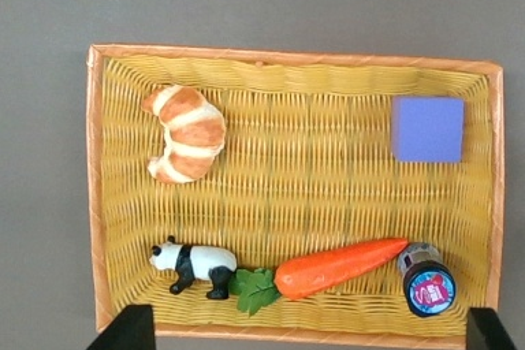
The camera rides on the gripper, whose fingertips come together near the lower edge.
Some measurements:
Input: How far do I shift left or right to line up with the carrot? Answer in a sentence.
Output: The side-to-side move that centers the gripper on the carrot is 2.8 centimetres left.
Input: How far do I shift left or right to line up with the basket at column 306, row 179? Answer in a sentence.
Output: The side-to-side move that centers the gripper on the basket is 2.9 centimetres left.
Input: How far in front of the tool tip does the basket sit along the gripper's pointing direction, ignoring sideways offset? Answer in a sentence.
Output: Along the gripper's pointing direction, the basket lies ahead of the fingertips by 40.3 centimetres.
